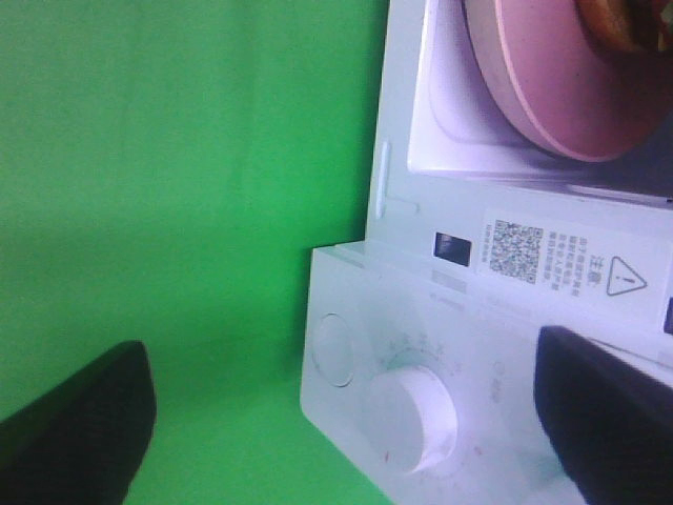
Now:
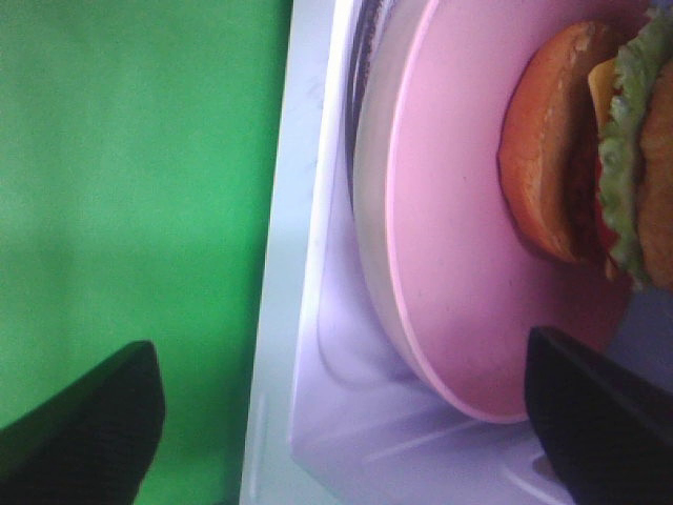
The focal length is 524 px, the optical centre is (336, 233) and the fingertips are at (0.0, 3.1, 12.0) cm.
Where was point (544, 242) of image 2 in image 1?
[607, 27]
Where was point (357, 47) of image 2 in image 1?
out of view
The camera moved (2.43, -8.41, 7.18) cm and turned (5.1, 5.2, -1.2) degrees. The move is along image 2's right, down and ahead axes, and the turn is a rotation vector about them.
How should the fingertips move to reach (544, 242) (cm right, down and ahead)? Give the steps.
Same point in image 1: (607, 27)
Lens distortion: small
Corrected for the turn = (607, 27) rotated by (-5.1, -5.2, 1.2) degrees = (546, 91)
Shift in y = 91 - 242 = -151 px
Pixels from centre = 91 - 233 = -142 px
Depth = (focal length * move down - pixels from centre * move ahead) / shift = (524 * (-8.41) - (-142) * 7.18) / (-151) = (-4406.84 - (-1019.56)) / (-151) = -3387.28 / (-151) = 22.4 cm
Right of the camera = (x - centre x) * depth / focal length = (544 - 336) * 22.4 / 524 = 8.9 cm
Down from the camera = (y - centre y) * depth / focal length = (242 - 233) * 22.4 / 524 = 0.4 cm
Offset = (right, down, depth) - fingertips = (8.9, 0.4, 22.4) - (0.0, 3.1, 12.0) = (8.9, -2.7, 10.4) cm
Between the fingers? no
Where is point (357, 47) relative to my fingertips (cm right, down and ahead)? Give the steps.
Same point in image 1: out of view, so can't triangulate
Depth by eye ≈ 17.7 cm
Right of the camera = (x - centre x) * depth / focal length = (357 - 336) * 17.7 / 524 = 0.7 cm
Down from the camera = (y - centre y) * depth / focal length = (47 - 233) * 17.7 / 524 = -6.3 cm
Offset = (right, down, depth) - fingertips = (0.7, -6.3, 17.7) - (0.0, 3.1, 12.0) = (0.7, -9.4, 5.7) cm
Between the fingers? no
